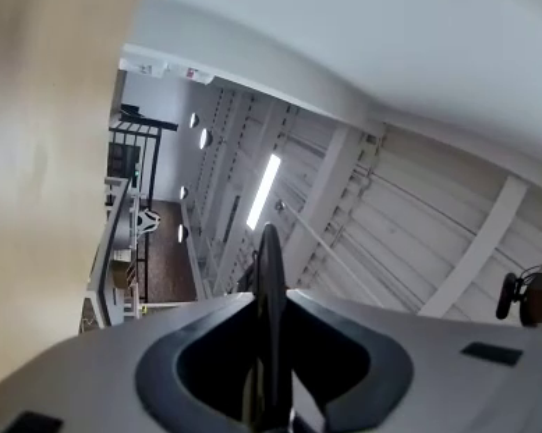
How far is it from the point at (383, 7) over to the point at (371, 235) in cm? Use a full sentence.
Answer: The distance of the point at (383, 7) from the point at (371, 235) is about 213.3cm.
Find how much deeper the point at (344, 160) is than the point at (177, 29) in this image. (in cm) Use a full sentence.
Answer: Measured from the camera, the point at (344, 160) sits behind the point at (177, 29) by 142.7cm.
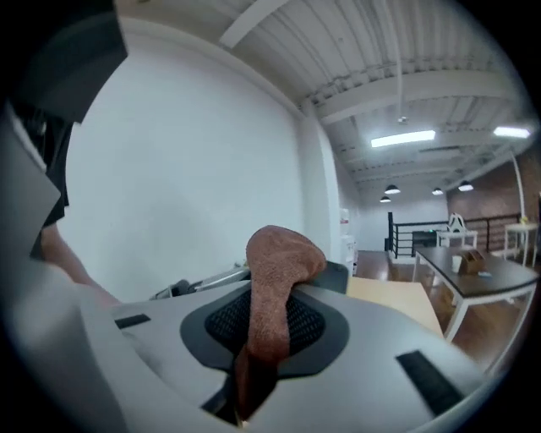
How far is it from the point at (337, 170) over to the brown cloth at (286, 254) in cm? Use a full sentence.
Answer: The distance of the point at (337, 170) from the brown cloth at (286, 254) is about 350.8cm.
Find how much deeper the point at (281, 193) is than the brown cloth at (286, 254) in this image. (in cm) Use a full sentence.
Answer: Measured from the camera, the point at (281, 193) sits behind the brown cloth at (286, 254) by 103.7cm.
